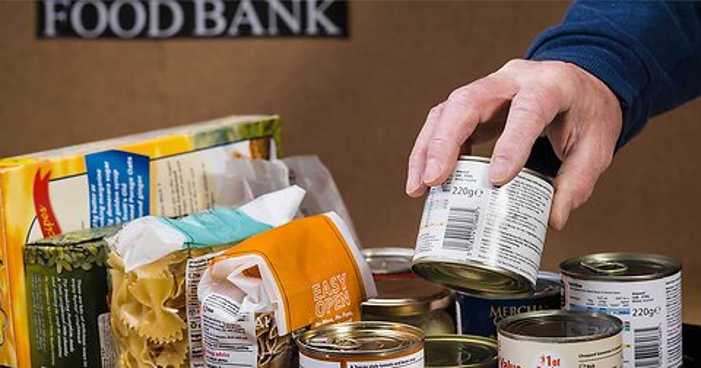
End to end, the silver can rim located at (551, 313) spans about 73 mm.
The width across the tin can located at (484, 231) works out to 80 mm.
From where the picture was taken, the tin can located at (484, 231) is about 999 mm away.
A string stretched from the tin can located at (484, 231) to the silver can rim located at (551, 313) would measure 74 mm.
